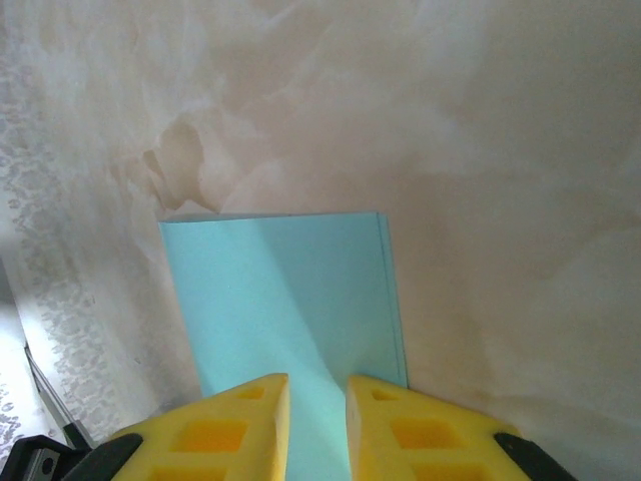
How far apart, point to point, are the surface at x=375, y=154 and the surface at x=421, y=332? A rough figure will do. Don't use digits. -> thirty-four millimetres
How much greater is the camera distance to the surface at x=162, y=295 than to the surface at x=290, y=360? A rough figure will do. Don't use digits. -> fifty-three millimetres
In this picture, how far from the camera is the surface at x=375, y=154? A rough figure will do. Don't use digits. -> seventy-one millimetres
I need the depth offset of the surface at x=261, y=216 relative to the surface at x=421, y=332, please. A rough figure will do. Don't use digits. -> twenty-five millimetres
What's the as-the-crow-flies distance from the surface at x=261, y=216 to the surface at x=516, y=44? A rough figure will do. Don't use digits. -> sixty-six millimetres
